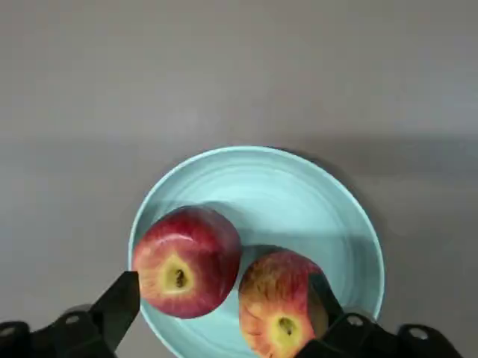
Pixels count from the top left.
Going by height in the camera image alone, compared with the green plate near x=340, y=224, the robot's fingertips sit lower.
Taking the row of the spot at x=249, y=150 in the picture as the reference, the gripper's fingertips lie below it.
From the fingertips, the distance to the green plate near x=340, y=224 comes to 4.2in.
